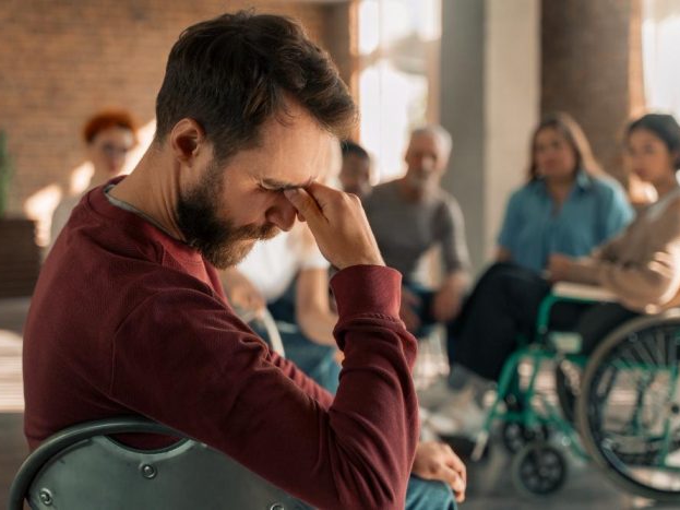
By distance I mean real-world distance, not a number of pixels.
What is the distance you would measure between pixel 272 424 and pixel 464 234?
5.17m

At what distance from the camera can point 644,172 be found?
3.29 metres

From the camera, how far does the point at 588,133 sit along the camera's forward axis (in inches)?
278

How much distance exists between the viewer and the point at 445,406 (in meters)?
3.74

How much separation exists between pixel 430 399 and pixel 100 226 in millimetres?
3665

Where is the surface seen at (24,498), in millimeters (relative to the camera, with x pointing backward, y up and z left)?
(-979, -259, 335)

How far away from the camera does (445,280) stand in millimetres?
4109

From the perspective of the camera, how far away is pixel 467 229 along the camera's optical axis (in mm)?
5947

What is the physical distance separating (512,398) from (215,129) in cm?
278

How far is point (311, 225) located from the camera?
41.7 inches

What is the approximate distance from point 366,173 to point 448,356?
1.21 metres

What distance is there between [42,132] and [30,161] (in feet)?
1.06

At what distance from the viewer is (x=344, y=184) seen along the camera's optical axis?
4551 millimetres

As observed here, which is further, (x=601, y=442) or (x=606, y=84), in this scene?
(x=606, y=84)

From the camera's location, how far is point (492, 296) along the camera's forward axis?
347cm

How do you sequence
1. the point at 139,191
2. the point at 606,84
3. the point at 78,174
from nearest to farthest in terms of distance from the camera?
the point at 139,191
the point at 606,84
the point at 78,174

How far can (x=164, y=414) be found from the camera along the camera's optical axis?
90 centimetres

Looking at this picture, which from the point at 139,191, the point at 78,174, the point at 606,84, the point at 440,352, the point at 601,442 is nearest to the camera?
the point at 139,191

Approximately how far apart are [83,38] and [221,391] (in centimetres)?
954

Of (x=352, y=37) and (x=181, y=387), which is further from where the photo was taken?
(x=352, y=37)

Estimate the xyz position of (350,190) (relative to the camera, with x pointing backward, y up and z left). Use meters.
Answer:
(-4.65, 0.32, -0.05)

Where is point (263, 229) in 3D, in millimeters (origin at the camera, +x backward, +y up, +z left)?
(-1084, 30, 90)

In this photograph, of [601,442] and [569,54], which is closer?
[601,442]
